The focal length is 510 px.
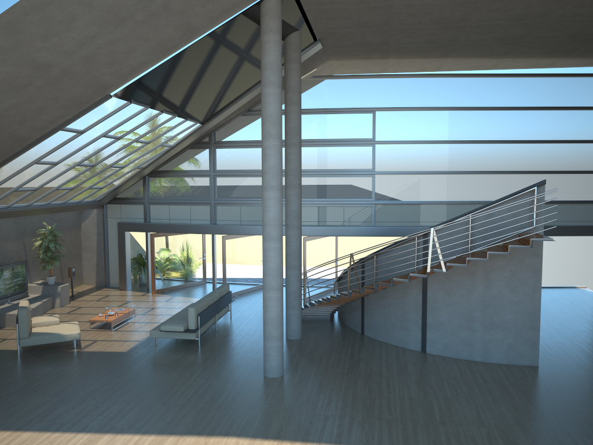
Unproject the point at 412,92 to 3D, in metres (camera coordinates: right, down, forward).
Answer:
(3.39, -3.81, 15.05)

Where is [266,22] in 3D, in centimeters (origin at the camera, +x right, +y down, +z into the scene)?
(-52, -351, 902)

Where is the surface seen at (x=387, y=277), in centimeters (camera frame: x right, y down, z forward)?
(201, 121, 1140)

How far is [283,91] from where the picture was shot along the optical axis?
15407mm

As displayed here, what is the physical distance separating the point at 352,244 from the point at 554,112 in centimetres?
1560

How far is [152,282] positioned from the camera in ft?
54.1

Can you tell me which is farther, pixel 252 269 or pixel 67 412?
pixel 252 269

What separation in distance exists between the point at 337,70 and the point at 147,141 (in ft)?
21.5

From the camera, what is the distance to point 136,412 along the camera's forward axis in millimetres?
8108

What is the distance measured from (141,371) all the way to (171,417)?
2183 mm

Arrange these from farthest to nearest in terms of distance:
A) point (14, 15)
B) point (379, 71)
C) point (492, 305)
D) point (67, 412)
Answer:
point (379, 71) → point (492, 305) → point (67, 412) → point (14, 15)

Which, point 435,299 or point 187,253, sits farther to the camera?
point 187,253

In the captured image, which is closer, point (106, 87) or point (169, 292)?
point (106, 87)

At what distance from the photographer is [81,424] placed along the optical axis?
304 inches

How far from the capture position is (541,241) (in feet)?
32.3

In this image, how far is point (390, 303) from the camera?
1136 cm

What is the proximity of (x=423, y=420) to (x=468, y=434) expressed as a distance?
0.70 metres

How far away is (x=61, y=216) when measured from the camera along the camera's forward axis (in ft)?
55.1

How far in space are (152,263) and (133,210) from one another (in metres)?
2.00

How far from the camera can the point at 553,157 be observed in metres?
15.2

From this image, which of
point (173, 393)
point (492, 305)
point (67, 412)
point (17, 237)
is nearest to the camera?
point (67, 412)

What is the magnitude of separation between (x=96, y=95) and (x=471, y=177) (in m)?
10.6

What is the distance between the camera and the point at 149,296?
1619 centimetres
